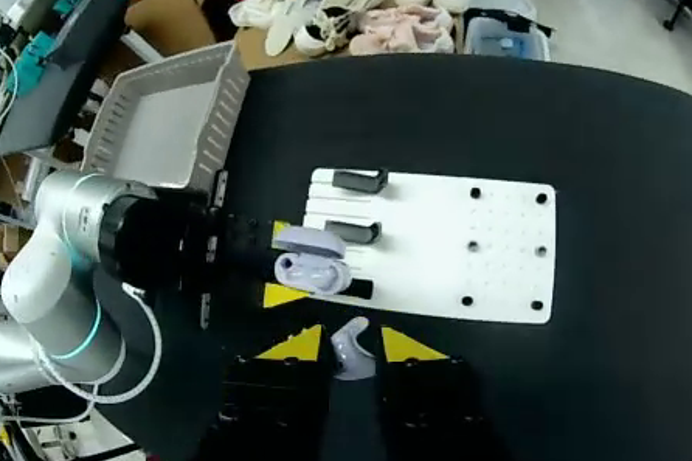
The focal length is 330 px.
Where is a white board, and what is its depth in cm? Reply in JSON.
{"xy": [458, 256], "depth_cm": 34.1}
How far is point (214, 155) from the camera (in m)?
0.439
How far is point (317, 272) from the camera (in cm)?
20.9
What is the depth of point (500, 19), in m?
1.036
